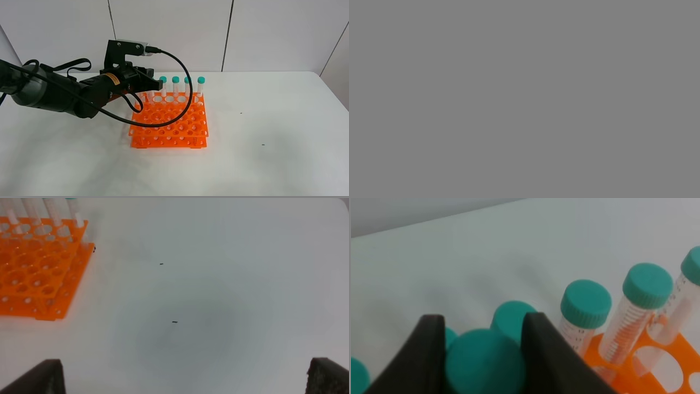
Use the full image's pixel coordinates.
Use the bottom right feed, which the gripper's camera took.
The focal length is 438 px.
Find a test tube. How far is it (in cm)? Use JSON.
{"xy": [485, 371], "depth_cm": 10.2}
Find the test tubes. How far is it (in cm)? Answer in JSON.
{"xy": [631, 316], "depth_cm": 21.1}
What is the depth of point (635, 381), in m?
0.238
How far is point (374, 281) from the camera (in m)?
0.341
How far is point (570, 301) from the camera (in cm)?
18.9
